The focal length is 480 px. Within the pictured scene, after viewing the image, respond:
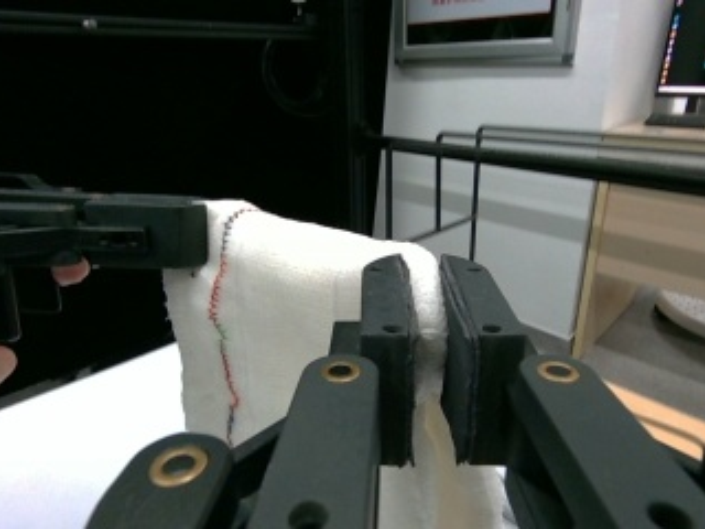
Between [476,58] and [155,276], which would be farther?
[155,276]

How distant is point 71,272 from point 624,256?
1490 mm

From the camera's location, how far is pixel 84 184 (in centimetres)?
126.0

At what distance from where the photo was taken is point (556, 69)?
1314 millimetres

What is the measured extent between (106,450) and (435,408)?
427mm

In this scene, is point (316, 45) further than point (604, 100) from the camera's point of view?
Yes

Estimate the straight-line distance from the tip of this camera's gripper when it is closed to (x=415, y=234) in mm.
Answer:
1808

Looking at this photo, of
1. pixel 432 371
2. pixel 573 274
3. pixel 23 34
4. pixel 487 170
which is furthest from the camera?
pixel 487 170

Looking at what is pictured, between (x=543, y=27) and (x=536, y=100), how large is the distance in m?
0.194

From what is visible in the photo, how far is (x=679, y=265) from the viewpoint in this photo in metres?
1.269

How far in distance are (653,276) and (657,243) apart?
100 millimetres

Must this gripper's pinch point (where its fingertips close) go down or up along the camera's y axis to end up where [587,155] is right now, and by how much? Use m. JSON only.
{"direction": "up", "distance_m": 0.317}

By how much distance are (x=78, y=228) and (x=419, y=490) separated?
5.69 inches

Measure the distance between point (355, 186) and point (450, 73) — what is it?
0.484 meters

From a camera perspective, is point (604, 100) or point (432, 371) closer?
point (432, 371)

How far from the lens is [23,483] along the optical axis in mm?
395

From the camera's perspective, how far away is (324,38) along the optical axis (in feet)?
4.907

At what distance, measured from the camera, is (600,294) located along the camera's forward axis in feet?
5.079

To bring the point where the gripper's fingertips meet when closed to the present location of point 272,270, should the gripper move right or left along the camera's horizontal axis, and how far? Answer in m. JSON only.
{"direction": "left", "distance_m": 0.041}

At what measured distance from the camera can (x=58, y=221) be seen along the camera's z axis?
0.168 meters

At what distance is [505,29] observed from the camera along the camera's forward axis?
137.8 cm

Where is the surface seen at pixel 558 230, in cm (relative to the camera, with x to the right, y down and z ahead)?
(64.2, -10.6, 145.4)

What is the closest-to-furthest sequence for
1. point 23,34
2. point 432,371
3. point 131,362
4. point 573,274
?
point 432,371 → point 131,362 → point 23,34 → point 573,274

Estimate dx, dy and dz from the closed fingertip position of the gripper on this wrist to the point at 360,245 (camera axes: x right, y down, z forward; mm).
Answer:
(-13, -12, 21)

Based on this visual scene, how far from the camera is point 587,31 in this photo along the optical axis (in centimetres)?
123.0

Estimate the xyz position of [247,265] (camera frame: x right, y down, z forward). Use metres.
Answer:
(-0.036, 0.000, 0.168)

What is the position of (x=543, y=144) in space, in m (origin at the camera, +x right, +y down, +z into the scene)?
(0.572, -0.359, 1.399)
